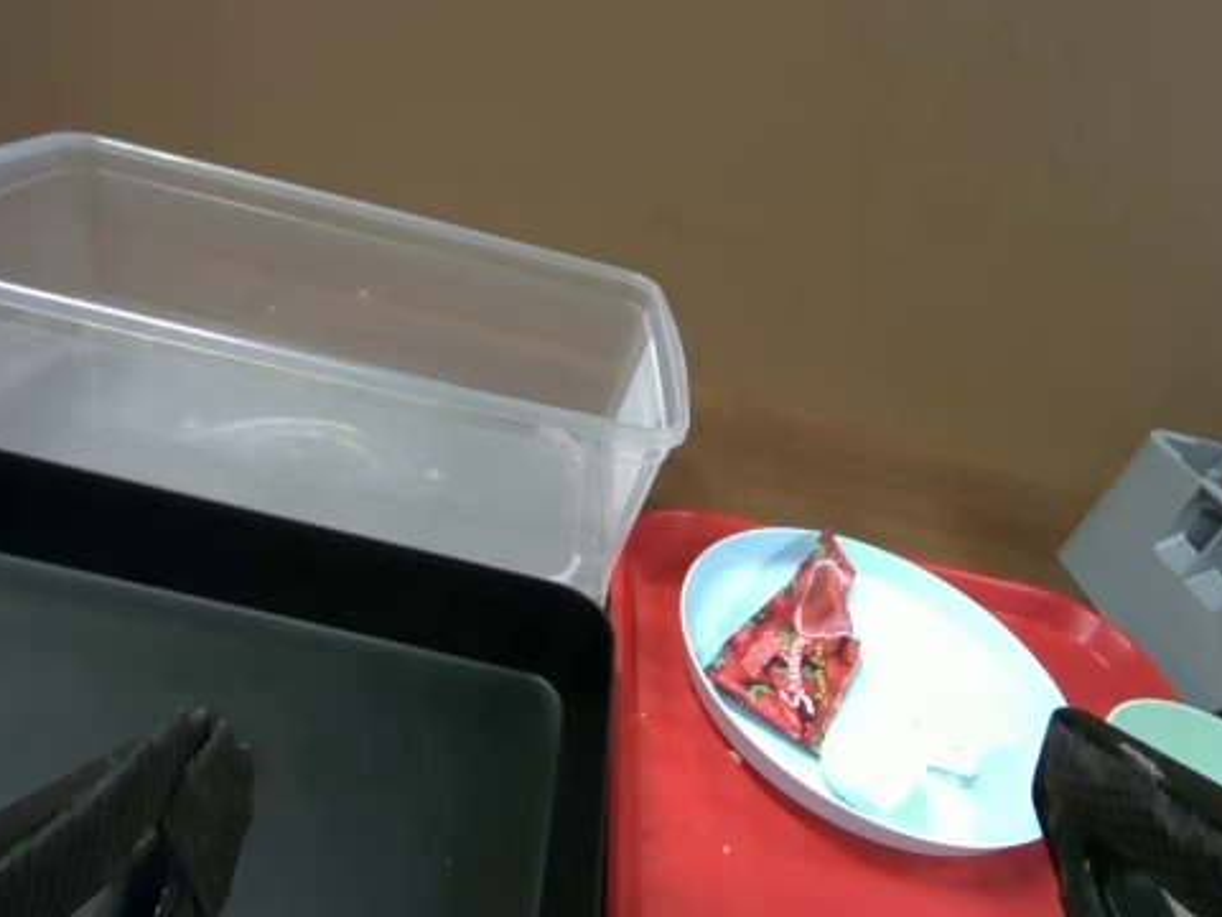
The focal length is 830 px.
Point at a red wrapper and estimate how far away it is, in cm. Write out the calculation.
Pixel: (785, 663)
Endpoints: (766, 605), (854, 670)
Size in pixels = sqrt((854 - 766)**2 + (670 - 605)**2) = 109 px
Real size ~ 4.8 cm
Distance = focal length * real size / size in pixels = 830 * 4.8 / 109 = 36.6 cm
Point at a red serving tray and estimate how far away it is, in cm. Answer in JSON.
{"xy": [719, 849], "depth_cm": 28.3}
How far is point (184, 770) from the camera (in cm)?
8.3
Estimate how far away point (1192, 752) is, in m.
0.35
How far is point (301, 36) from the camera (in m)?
0.51
